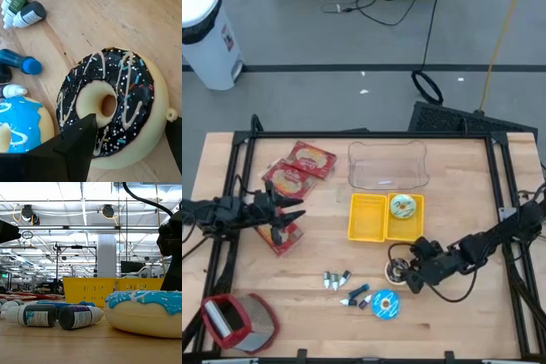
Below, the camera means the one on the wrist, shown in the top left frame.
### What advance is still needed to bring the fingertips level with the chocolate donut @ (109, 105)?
Roughly 1.2 cm.

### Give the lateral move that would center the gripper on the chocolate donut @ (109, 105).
Left 1.4 cm.

